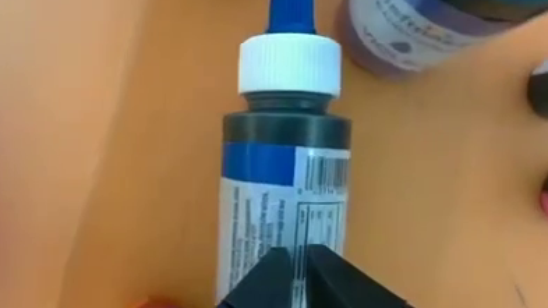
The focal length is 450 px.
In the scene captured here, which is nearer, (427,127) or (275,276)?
(275,276)

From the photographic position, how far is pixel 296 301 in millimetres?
103

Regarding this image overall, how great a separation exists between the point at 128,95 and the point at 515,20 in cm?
10.6

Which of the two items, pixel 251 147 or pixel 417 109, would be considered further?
pixel 417 109

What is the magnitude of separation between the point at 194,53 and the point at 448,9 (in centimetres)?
8.0

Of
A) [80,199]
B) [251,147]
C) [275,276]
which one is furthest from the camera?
[80,199]

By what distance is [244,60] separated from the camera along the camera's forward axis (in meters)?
0.114

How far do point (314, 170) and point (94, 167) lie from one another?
0.076 m

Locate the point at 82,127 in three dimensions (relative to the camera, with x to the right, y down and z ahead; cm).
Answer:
(-6.2, -0.9, 14.2)

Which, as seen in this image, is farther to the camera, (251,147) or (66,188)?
(66,188)

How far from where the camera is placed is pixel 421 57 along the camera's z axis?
0.368ft

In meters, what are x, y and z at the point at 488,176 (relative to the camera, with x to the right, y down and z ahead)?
(0.066, 0.007, 0.144)

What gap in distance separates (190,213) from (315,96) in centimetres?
5.9

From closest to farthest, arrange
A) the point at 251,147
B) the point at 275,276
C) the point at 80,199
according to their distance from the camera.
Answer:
1. the point at 275,276
2. the point at 251,147
3. the point at 80,199

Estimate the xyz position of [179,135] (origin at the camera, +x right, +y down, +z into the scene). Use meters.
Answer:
(-0.030, -0.006, 0.142)

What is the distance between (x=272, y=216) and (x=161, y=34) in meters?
0.073

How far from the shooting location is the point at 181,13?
5.61 inches

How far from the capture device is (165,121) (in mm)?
142

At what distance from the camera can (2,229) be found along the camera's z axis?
14.2 cm

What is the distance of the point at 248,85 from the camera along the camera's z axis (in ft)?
0.367

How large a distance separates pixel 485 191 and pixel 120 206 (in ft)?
0.379

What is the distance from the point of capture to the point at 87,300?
0.142 metres

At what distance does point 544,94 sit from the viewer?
0.135 metres
